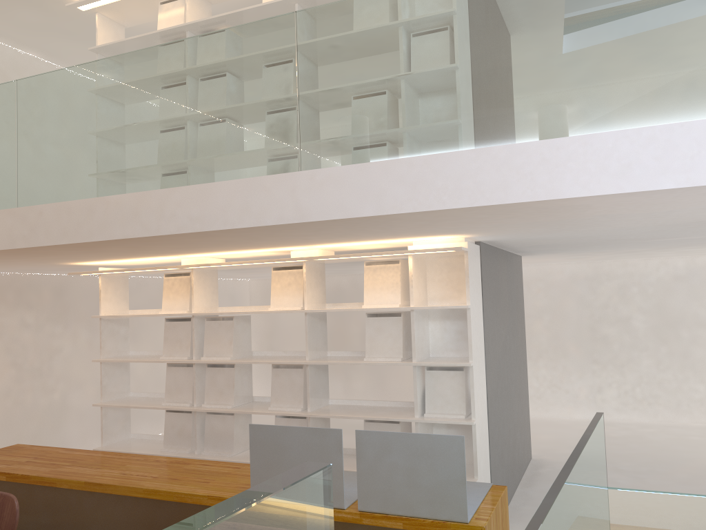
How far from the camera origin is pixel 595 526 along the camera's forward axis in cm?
187

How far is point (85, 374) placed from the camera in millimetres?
6146

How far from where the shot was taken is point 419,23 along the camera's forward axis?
256cm

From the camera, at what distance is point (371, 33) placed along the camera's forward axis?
8.68 feet

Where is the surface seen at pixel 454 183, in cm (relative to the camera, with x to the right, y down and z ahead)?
(39, -32, 237)

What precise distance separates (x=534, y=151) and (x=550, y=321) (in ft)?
17.9

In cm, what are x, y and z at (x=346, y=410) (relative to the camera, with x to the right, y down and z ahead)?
(-4, 94, 393)

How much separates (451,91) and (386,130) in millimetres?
313

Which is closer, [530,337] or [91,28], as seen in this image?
[91,28]

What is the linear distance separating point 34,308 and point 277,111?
3.99 m

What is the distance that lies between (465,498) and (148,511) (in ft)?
5.18

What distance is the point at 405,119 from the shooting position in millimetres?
2573

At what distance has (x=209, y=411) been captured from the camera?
163 inches

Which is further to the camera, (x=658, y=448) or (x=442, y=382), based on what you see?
(x=658, y=448)

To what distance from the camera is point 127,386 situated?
4.88 metres

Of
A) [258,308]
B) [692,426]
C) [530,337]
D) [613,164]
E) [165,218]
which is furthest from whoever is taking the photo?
[530,337]

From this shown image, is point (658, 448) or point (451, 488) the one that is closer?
point (451, 488)

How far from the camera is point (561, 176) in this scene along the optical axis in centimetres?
221

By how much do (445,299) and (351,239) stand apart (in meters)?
0.82

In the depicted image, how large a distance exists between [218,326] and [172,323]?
0.40m

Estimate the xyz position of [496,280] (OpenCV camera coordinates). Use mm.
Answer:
(1023, 110, 4349)

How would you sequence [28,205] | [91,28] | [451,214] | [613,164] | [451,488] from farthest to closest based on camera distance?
[91,28] > [28,205] > [451,214] > [451,488] > [613,164]

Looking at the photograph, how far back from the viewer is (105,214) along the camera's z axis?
306 cm
